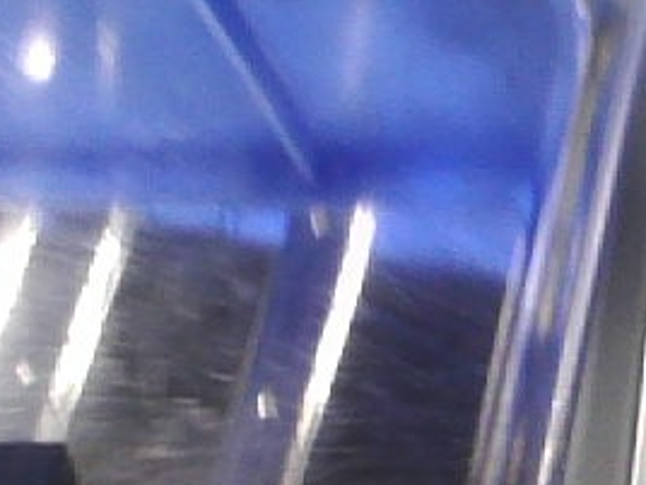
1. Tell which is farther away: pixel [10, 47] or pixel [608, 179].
pixel [10, 47]
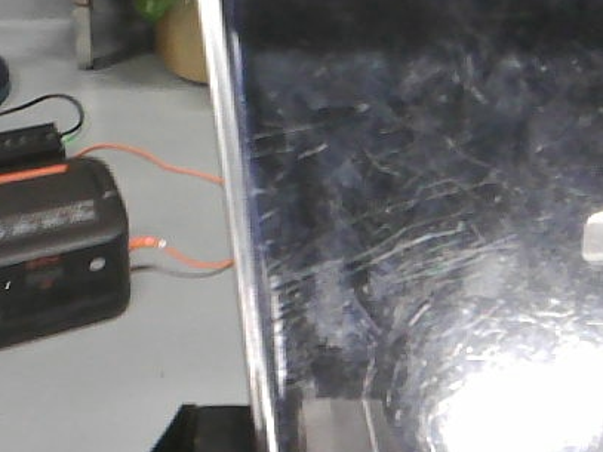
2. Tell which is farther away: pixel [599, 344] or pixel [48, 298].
pixel [48, 298]
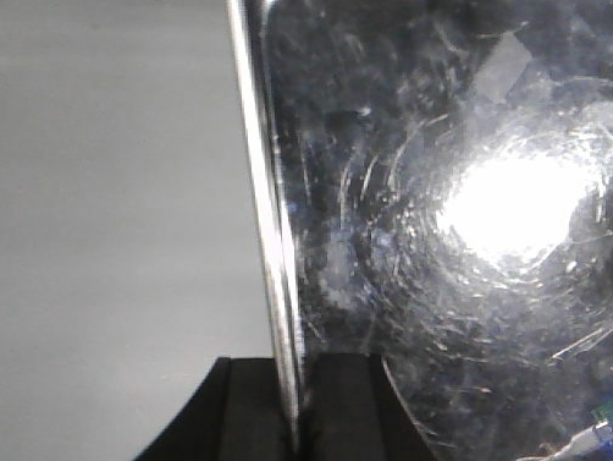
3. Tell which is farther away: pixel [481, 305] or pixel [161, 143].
pixel [161, 143]
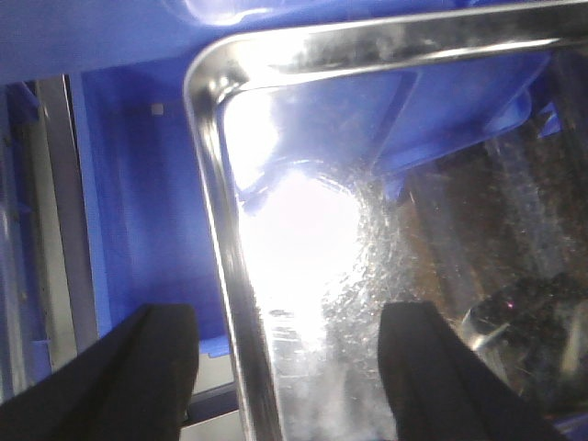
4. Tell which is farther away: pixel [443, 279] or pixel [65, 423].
pixel [443, 279]
